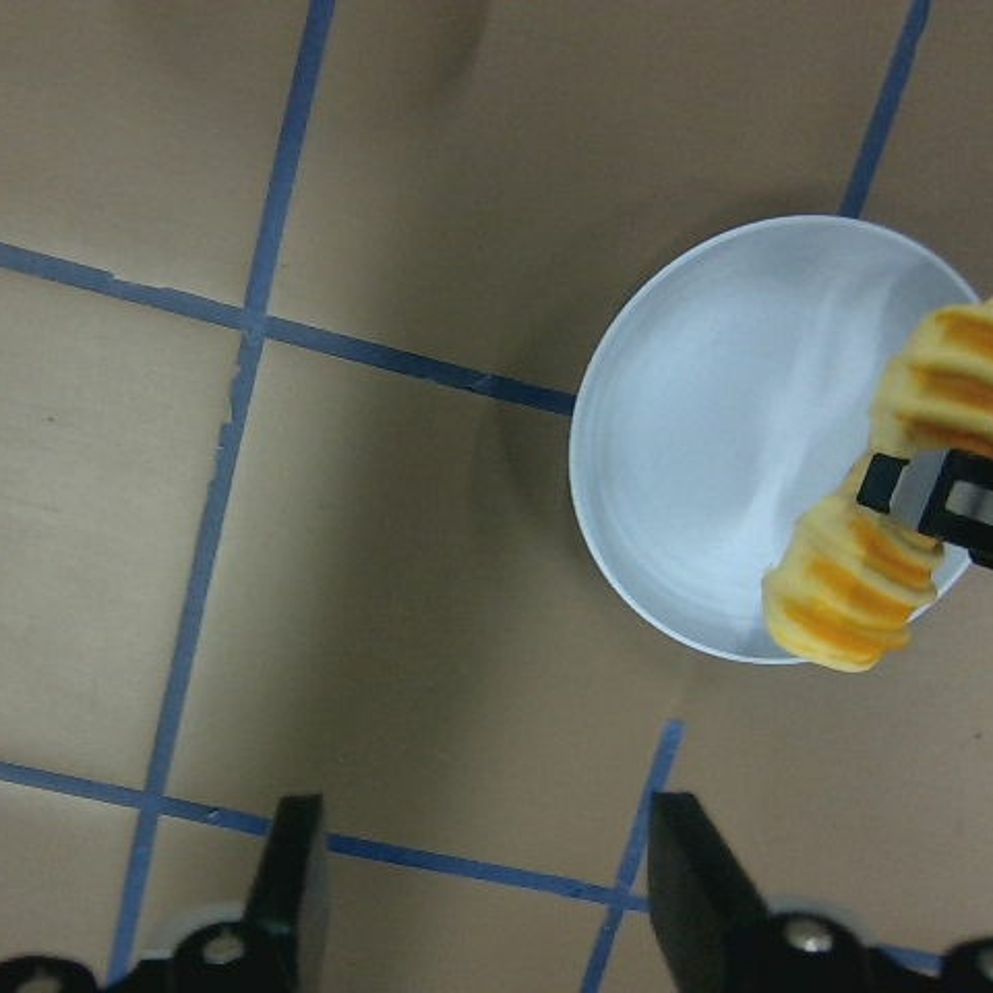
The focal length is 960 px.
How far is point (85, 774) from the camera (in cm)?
48.0
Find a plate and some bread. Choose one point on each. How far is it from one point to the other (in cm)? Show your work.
Plate: at (714, 454), depth ≈ 44.8 cm
Bread: at (857, 576), depth ≈ 38.0 cm
Offset across the image ≈ 6.2 cm
Depth offset = 44.8 - 38.0 = 6.8 cm
Total distance = sqrt(offset across the image^2 + depth offset^2) = sqrt(6.2^2 + 6.8^2) = 9.2 cm
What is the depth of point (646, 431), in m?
0.448
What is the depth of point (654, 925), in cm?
14.5
